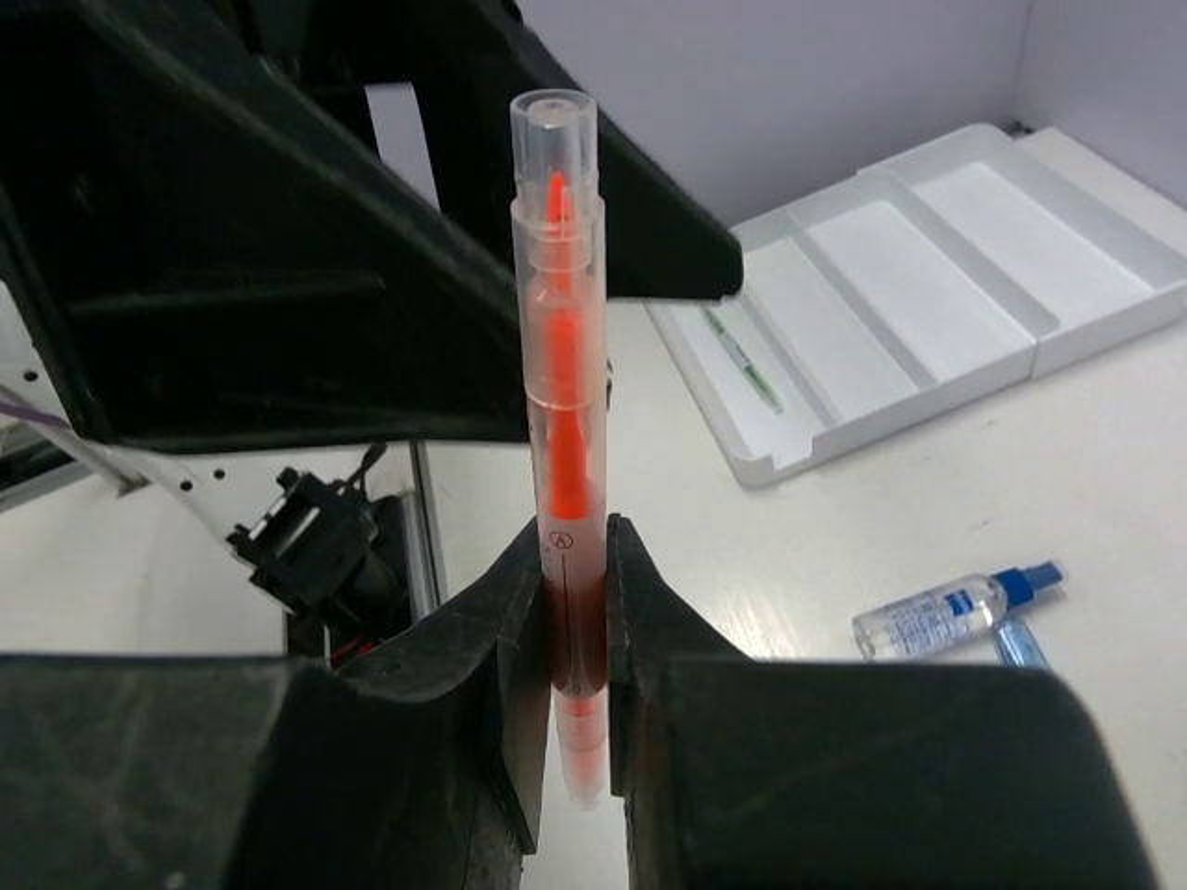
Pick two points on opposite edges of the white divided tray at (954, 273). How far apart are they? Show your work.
Actual size: about 37.6 cm
Opposite edges: (688, 381), (1110, 207)
Size in the image = sqrt((1110 - 688)^2 + (381 - 207)^2) = 456 px
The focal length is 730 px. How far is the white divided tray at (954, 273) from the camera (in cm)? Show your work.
Distance from the camera = focal length * actual size / size in the image = 730 * 37.6 / 456 = 60.2 cm
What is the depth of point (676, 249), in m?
0.15
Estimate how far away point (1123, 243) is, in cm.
58.3
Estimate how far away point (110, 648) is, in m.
0.62
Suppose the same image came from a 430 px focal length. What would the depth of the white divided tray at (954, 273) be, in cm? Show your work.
Distance from the camera = focal length * actual size / size in the image = 430 * 37.6 / 456 = 35.5 cm
